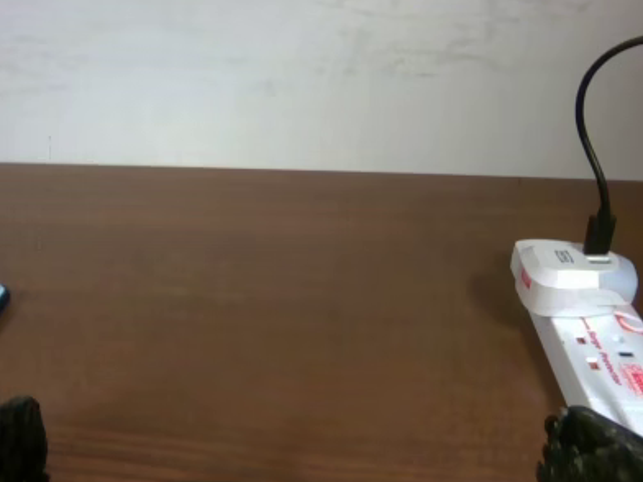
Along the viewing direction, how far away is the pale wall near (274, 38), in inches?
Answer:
Somewhere near 22.0 in.
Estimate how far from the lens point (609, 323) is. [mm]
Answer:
Somewhere near 348 mm.
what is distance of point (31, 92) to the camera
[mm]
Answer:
About 598 mm from the camera.
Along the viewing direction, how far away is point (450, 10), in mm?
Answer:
It's 537 mm away.
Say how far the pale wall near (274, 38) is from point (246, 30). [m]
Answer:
I'd say 0.031 m.
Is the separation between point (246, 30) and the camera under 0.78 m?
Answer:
Yes
